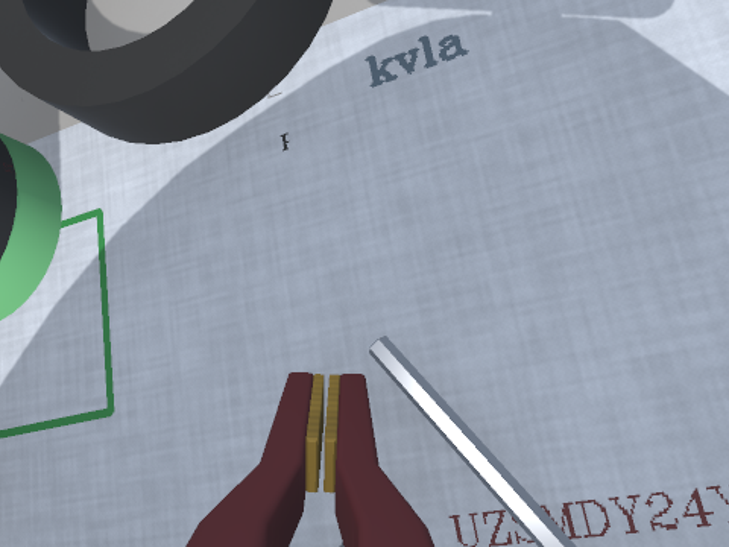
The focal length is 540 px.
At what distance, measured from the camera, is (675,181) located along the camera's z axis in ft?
0.36

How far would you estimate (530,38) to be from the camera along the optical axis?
12.6 cm

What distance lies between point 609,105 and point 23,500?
181 millimetres

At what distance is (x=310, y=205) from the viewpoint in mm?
137

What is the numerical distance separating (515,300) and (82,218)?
12.7 cm

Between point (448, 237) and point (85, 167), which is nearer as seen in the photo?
point (448, 237)

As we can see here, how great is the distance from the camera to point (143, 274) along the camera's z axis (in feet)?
0.49

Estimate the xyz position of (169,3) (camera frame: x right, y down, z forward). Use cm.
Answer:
(-6.0, -8.3, 16.5)

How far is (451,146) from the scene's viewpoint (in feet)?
0.42

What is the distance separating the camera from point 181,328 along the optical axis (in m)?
0.14

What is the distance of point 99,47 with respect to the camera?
0.563 ft

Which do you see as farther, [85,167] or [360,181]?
[85,167]

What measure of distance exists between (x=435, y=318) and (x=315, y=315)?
0.097ft

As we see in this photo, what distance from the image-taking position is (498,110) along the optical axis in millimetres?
125

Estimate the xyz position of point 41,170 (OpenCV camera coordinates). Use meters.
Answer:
(-0.097, -0.031, 0.162)

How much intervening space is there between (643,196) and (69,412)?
0.15 metres

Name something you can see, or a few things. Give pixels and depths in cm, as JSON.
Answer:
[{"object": "hex key", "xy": [470, 447], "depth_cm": 11.0}]
